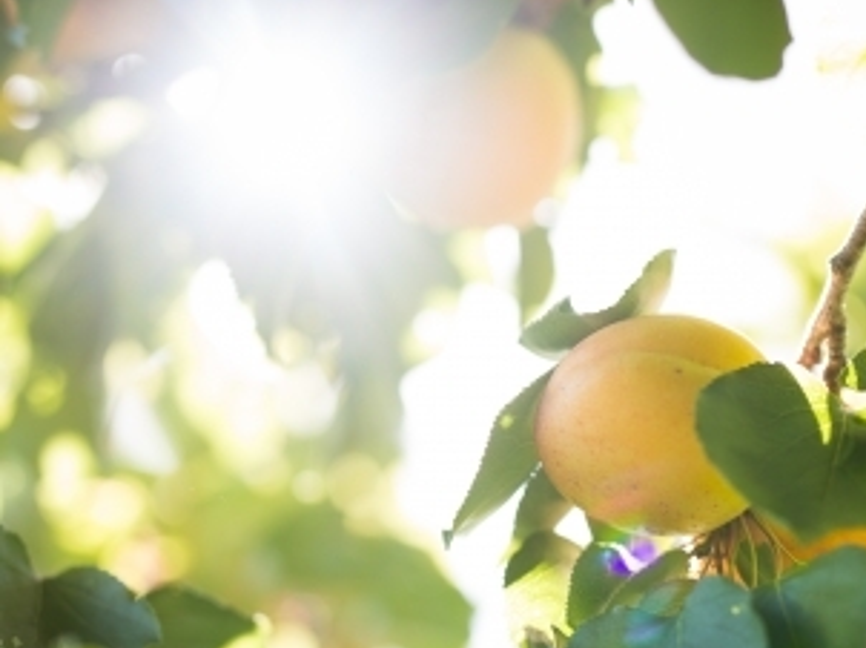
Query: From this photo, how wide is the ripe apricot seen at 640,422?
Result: 4.9 cm.
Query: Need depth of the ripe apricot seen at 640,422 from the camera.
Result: 53.5 cm.
